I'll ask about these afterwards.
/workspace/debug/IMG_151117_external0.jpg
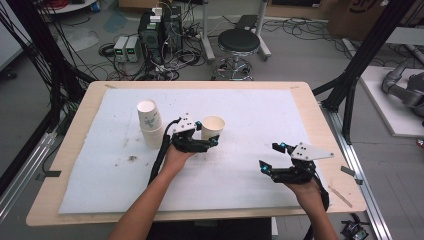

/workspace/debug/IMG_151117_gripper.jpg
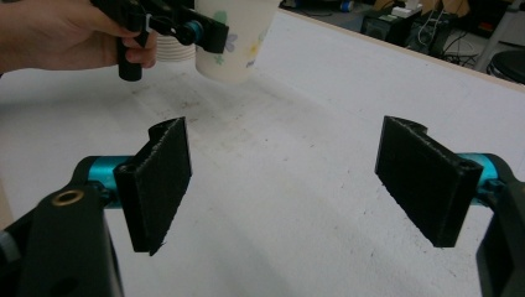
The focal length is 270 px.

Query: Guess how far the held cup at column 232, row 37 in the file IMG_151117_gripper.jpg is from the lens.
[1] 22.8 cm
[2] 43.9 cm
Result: 1
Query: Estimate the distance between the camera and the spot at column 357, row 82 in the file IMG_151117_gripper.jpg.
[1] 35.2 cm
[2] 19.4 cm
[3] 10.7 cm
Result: 1
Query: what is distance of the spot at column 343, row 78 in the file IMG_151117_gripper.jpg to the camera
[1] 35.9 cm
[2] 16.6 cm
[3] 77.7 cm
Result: 1
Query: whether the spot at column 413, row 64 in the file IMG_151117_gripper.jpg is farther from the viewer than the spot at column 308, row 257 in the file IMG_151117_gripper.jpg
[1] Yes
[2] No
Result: 1
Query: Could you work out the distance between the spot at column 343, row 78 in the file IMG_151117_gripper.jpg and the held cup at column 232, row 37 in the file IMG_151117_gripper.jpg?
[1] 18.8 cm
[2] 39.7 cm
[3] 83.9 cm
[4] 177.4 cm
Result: 1
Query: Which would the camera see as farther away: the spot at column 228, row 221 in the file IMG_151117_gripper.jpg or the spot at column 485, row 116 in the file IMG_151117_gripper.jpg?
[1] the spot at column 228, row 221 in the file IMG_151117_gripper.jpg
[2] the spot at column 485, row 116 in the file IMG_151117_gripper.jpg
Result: 2
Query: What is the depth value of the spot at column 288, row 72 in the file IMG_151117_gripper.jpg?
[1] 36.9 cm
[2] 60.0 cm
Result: 1
